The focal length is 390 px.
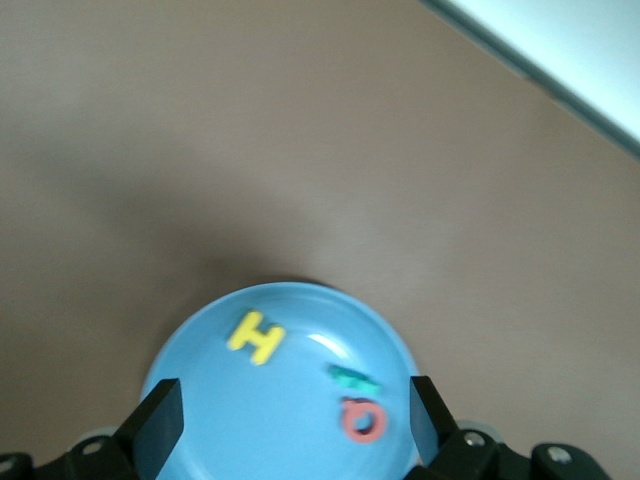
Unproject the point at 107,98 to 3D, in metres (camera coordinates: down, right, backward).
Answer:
(-0.103, -0.155, -0.277)

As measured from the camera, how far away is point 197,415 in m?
0.28

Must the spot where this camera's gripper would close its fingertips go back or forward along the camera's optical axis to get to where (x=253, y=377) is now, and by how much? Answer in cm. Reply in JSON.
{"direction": "forward", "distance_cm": 11.9}

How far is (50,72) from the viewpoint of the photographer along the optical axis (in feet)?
0.89

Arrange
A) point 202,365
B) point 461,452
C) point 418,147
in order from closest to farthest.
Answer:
1. point 461,452
2. point 202,365
3. point 418,147

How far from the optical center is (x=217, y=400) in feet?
0.92

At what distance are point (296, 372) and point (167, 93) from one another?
0.741 feet

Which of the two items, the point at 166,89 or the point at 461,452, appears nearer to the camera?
the point at 461,452

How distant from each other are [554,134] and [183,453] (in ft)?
1.24

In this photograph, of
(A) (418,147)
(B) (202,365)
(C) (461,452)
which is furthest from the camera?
(A) (418,147)

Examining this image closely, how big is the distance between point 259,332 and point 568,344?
0.830ft

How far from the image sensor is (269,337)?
275 mm

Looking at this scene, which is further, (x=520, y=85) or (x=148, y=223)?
(x=520, y=85)

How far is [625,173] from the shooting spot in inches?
12.67

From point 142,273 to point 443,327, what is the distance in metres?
0.23

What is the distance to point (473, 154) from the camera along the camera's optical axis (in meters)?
0.31

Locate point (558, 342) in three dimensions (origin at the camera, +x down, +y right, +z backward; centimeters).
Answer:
(8.3, 19.5, -31.7)

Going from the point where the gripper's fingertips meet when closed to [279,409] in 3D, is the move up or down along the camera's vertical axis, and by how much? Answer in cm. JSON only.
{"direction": "down", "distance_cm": 6.5}

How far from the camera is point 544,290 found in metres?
0.32

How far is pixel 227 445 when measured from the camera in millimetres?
280

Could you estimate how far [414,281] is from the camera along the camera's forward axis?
303mm

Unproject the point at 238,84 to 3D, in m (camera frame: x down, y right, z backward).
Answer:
(-0.117, -0.062, -0.287)

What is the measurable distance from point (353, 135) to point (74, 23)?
0.22m

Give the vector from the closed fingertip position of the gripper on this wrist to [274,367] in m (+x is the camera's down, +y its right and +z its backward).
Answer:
(0.033, -0.024, -0.121)

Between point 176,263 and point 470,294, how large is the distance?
0.23 metres

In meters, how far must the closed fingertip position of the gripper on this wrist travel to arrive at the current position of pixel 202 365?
0.14
